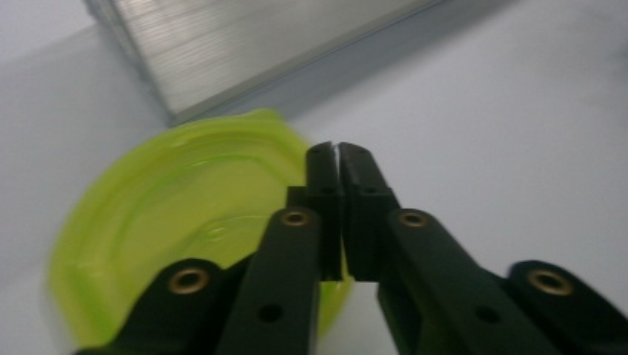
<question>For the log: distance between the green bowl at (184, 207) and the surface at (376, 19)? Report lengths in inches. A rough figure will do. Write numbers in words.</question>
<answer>nine inches</answer>
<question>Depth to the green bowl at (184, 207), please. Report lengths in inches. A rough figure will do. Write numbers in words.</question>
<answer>six inches</answer>
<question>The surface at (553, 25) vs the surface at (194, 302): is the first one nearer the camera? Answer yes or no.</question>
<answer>no</answer>
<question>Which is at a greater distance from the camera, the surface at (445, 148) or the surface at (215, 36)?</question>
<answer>the surface at (215, 36)</answer>
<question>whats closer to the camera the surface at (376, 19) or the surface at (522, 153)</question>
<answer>the surface at (522, 153)</answer>
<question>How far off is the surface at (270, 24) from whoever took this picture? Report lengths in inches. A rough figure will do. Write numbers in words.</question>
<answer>ten inches</answer>
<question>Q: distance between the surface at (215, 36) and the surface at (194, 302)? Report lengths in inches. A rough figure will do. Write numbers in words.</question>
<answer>ten inches</answer>
